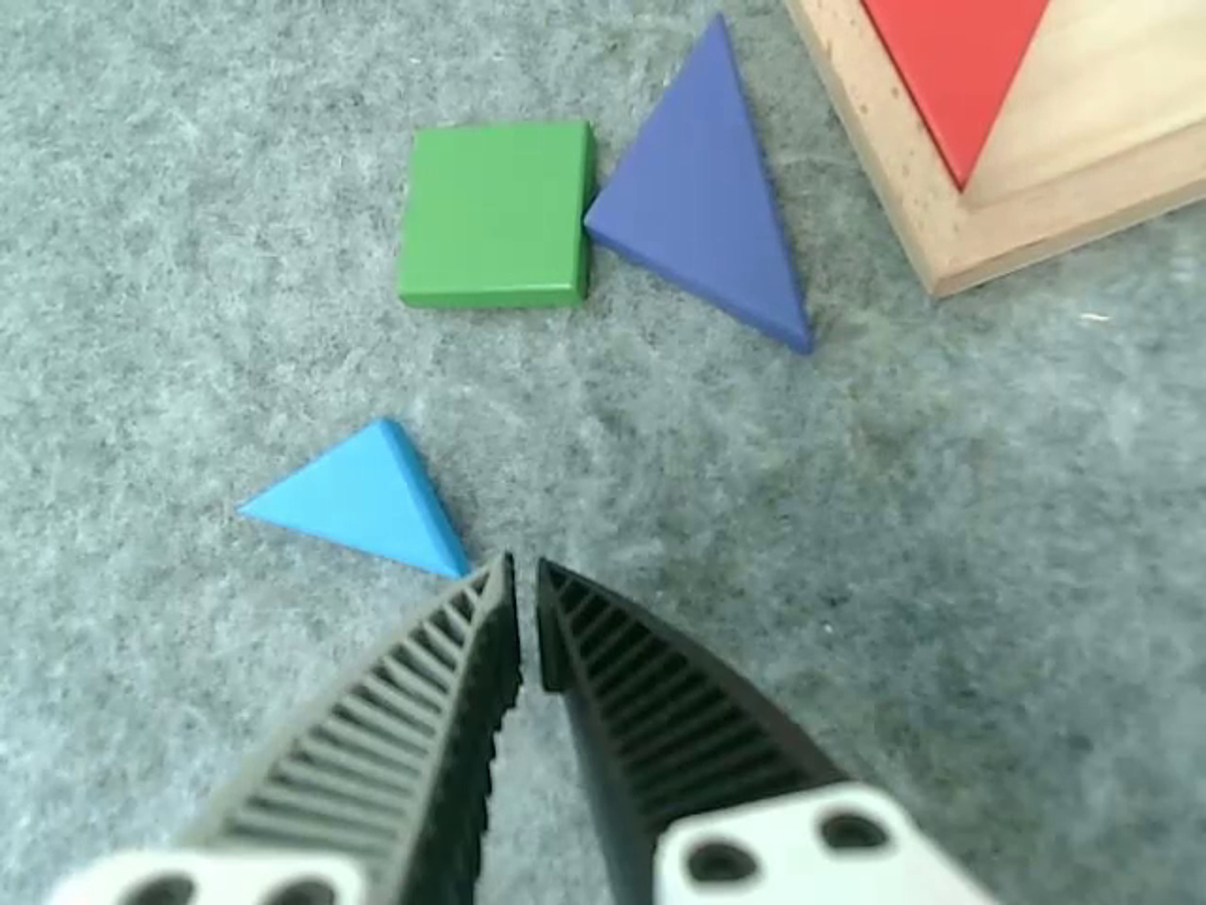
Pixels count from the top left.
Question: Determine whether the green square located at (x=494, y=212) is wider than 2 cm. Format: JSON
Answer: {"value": true}

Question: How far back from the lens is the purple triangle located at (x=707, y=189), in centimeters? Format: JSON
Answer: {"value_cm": 16.5}

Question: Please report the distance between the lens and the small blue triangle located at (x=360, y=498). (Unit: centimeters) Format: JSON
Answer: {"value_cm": 16.6}

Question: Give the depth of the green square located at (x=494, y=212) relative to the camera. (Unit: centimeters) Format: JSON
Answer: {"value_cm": 17.1}

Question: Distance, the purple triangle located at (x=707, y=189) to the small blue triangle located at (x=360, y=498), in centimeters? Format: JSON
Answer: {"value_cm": 9.0}

